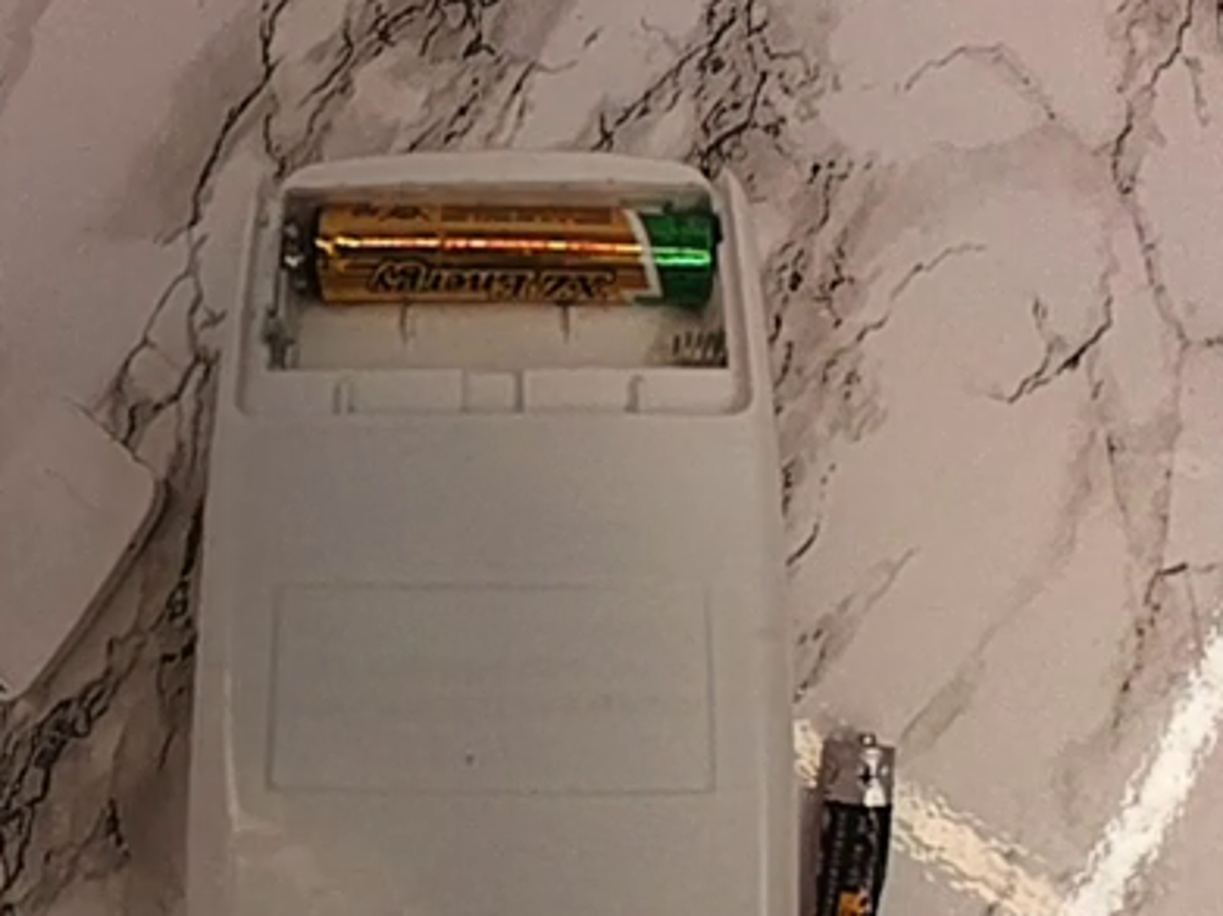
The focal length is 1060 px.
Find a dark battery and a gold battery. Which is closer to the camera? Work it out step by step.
Dark battery: at (852, 789), depth ≈ 14.7 cm
Gold battery: at (361, 254), depth ≈ 10.5 cm
Comparison: 10.5 < 14.7
Closer: gold battery
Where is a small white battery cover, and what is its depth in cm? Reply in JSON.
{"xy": [39, 536], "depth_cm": 18.4}
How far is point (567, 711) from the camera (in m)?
0.09
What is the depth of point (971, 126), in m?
0.16
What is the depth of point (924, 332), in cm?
15.9
